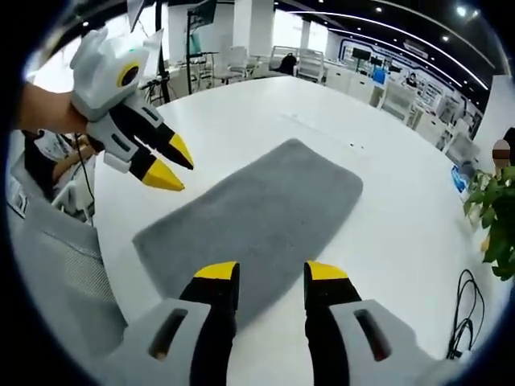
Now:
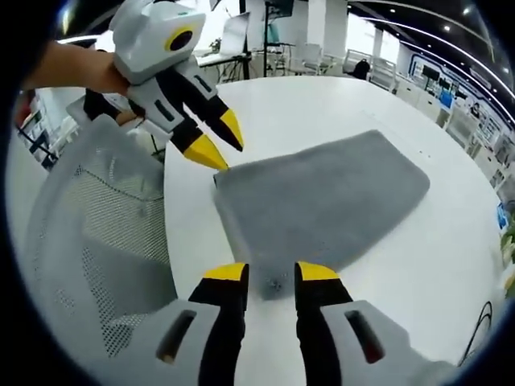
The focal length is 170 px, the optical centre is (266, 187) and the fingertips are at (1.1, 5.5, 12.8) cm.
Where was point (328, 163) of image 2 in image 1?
[255, 187]
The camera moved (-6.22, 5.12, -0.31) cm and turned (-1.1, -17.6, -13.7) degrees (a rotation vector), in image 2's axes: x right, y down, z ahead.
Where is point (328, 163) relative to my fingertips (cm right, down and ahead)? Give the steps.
Match in image 1: (255, 187)
Lens distortion: too large to triangulate
Depth ≈ 28.3 cm
Right of the camera ≈ 10.9 cm
Down from the camera ≈ -4.2 cm
From the fingertips = (right, down, depth) − fingertips = (10.9, -4.2, 28.3) − (1.1, 5.5, 12.8) = (9.8, -9.7, 15.5) cm
Is that point where the fingertips would close? no
